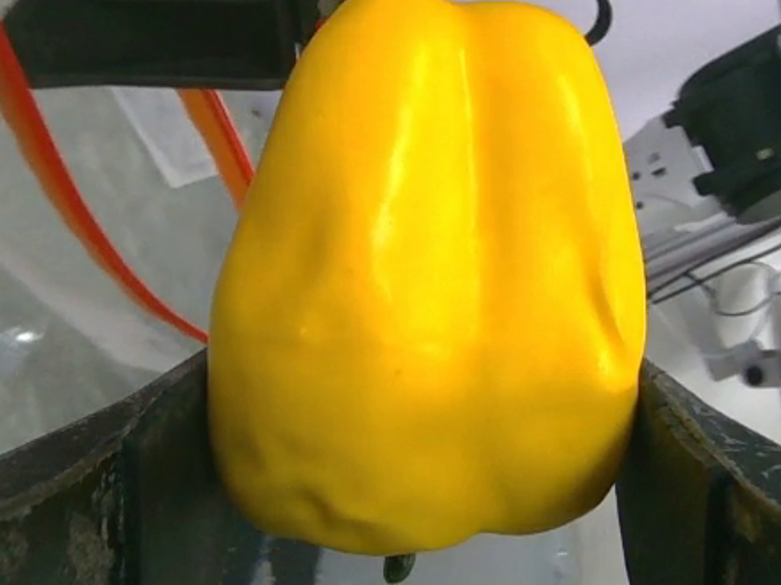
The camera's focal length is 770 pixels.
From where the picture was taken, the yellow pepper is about 10.4 centimetres away.
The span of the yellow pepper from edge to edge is 6.1 centimetres.
